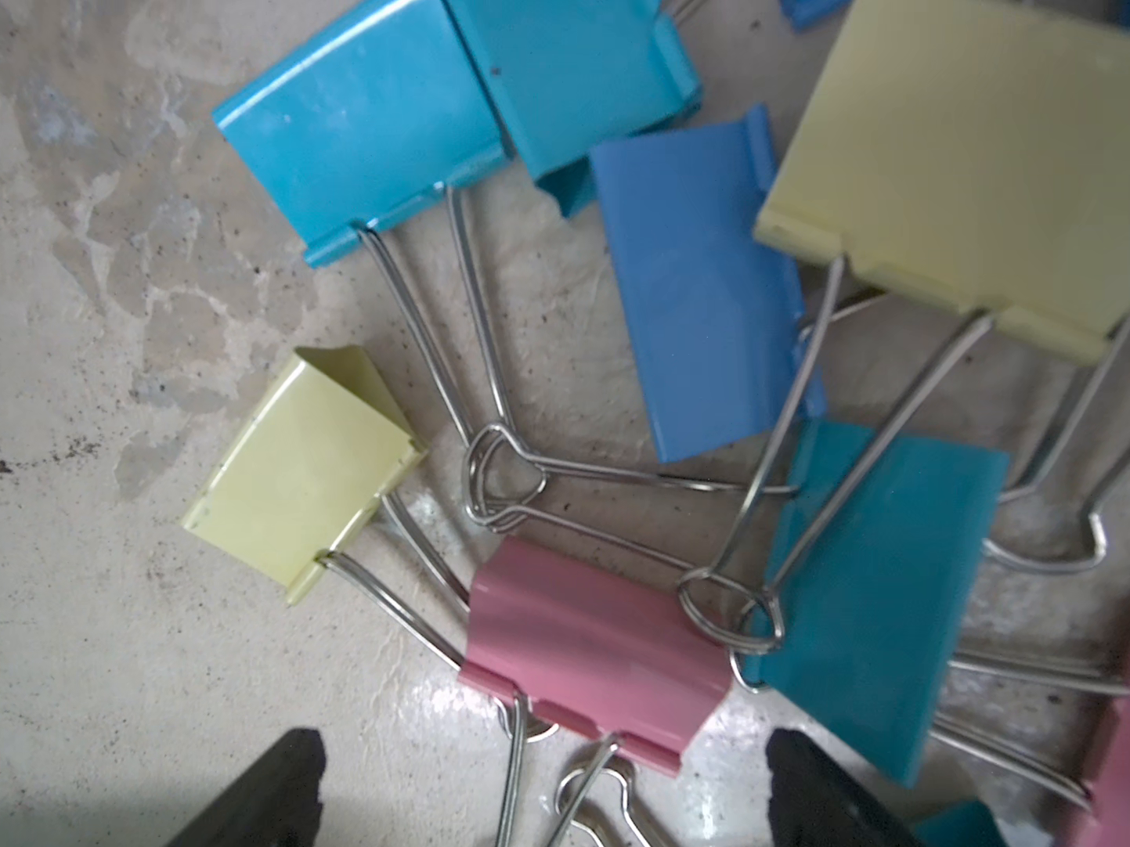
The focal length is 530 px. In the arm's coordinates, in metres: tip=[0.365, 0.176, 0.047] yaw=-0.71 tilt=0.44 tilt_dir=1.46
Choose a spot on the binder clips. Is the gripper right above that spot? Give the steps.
Binder clips: at (593, 650)
Spot straight below the gripper: (568, 710)
Offset right in the picture ≈ 0.005 m
Offset up in the picture ≈ 0.014 m
Picture right, in the arm's axes = (cos(yaw), sin(yaw)) = (cos(-0.71), sin(-0.71)) = (0.758, -0.652)
Picture up, in the arm's axes = (-sin(yaw), cos(yaw)) = (0.652, 0.758)
Move = offset right × picture right + offset up × picture up = 0.005 × (0.758, -0.652) + 0.014 × (0.652, 0.758) = (0.013, 0.007) m
New position = tip + move = (0.365, 0.176) + (0.013, 0.007) = (0.378, 0.183) m
Length of the move = √(0.013² + 0.007²) = 0.015 m
Lined up (within 0.02 m)? 0.015 < 0.02, so yes
